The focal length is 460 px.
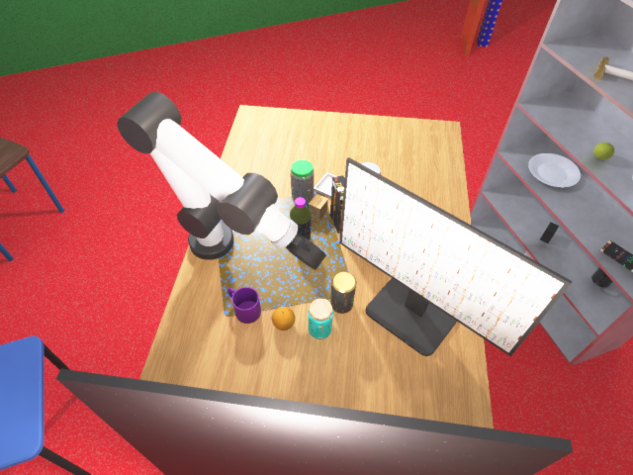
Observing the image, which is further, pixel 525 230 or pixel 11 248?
pixel 11 248

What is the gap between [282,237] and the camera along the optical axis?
1.183 m

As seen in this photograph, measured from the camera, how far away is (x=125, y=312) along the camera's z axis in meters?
2.238

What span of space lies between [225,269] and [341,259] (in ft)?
1.185

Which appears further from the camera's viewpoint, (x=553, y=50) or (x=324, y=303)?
(x=553, y=50)

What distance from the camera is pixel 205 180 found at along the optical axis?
3.690ft

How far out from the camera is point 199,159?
3.674ft

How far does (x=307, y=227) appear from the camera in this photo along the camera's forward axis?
1418 mm

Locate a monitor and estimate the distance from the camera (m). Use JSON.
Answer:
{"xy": [440, 268], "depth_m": 1.102}

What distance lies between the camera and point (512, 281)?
3.186 ft

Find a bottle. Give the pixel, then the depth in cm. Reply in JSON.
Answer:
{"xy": [302, 218], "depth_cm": 138.1}

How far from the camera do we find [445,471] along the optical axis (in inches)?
39.15

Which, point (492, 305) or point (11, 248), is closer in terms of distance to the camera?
point (492, 305)

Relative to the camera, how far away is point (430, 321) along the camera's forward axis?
4.276 ft

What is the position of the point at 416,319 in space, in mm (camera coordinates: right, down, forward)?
(281, 229, 1306)

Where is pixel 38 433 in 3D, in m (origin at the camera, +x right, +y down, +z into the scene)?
(-0.890, 0.628, 1.448)

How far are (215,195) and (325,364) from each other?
529 mm

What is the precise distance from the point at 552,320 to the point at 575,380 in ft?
0.945

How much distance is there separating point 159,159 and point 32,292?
5.232 ft
